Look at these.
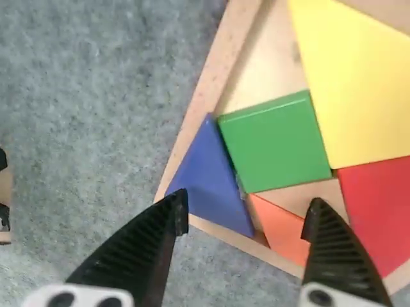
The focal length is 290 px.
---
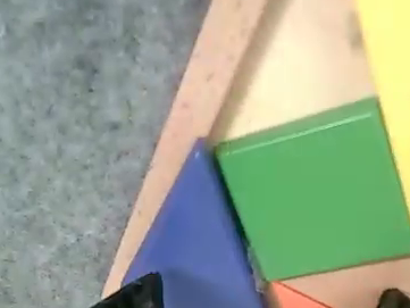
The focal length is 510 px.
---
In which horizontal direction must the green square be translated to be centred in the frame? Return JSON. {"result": "left"}
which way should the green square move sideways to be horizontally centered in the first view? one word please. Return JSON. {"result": "left"}
